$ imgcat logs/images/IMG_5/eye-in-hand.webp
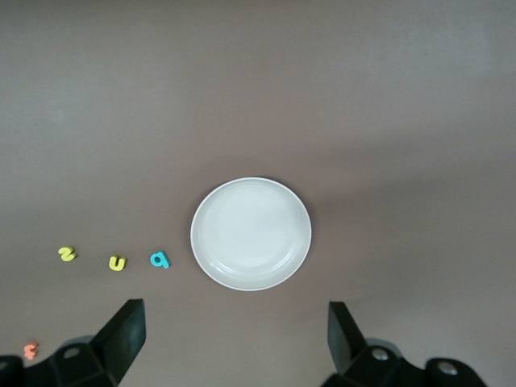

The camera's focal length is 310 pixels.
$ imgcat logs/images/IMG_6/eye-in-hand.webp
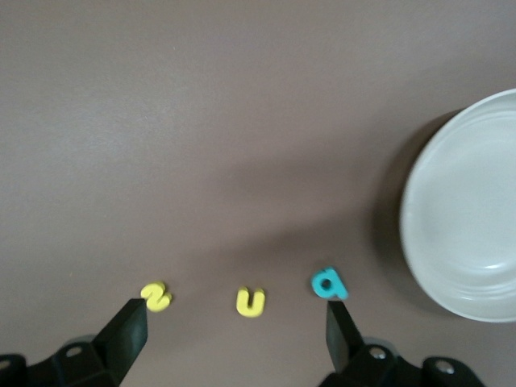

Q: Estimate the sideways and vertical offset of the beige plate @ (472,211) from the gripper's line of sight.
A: right: 201 millimeters / up: 31 millimeters
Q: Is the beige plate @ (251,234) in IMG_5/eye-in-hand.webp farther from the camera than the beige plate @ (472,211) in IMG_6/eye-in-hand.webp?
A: yes
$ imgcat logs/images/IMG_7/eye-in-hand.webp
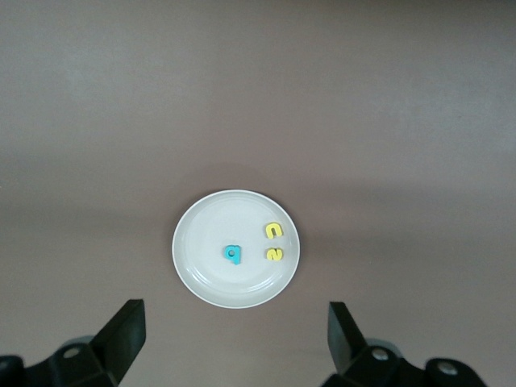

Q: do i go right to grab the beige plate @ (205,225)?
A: no
